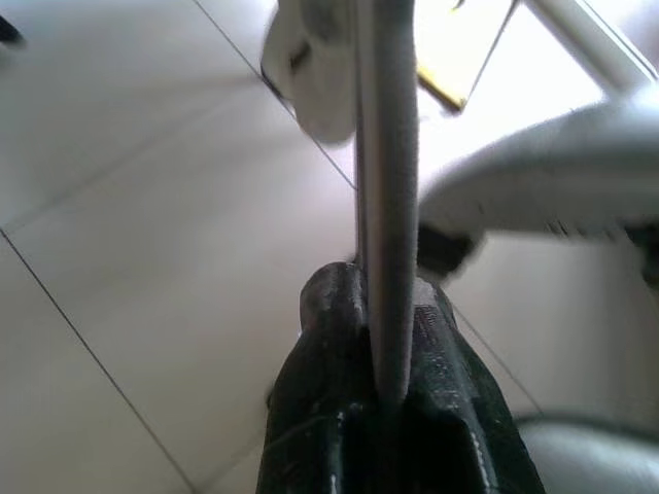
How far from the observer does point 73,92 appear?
89.8 centimetres

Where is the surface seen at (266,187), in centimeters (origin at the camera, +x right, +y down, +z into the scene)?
(-14.4, -12.3, 89.4)

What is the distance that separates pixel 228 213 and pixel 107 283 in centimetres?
27.6

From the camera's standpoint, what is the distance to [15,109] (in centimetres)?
88.2

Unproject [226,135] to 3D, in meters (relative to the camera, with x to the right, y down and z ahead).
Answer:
(-0.234, -0.239, 0.908)

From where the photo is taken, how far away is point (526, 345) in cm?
87.9

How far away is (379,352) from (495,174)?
1.042 feet

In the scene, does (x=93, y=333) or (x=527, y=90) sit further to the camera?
(x=527, y=90)

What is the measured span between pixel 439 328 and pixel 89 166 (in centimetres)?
98.2

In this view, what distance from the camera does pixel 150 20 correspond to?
3.115ft

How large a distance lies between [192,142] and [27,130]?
34.3 centimetres

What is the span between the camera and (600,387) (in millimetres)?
868

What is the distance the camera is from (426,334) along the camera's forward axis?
2.60 inches

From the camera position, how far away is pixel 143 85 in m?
0.91

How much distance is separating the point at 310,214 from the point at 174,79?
16.91 inches

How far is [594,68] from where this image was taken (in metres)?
1.11

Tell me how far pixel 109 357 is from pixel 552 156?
31.91 inches

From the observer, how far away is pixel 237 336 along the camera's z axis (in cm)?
82.8

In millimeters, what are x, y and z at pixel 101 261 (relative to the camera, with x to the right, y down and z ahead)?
(-470, 34, 842)
